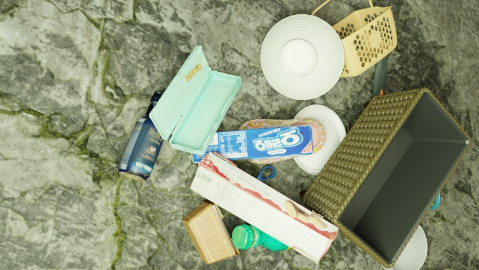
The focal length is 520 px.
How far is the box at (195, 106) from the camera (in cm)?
95.1
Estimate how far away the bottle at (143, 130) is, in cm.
92.8
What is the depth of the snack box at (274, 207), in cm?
94.2
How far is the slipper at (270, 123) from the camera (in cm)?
106.5
